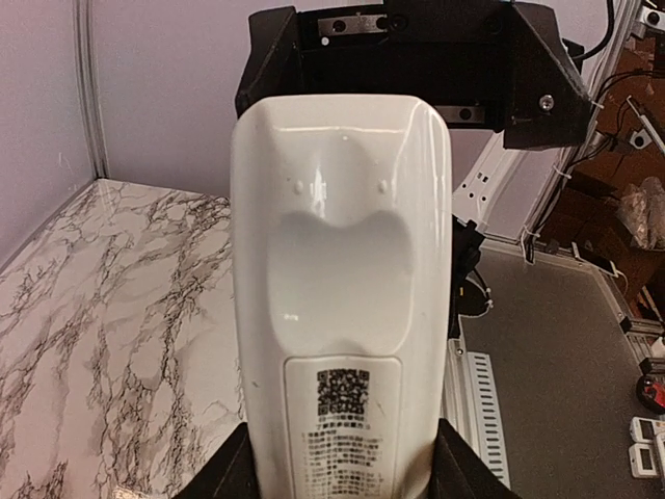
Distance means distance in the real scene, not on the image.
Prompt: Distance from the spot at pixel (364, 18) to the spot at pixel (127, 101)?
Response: about 710mm

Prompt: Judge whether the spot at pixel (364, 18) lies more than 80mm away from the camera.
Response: yes

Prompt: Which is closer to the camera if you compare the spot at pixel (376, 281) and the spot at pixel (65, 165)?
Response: the spot at pixel (376, 281)

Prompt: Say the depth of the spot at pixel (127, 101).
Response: about 613mm

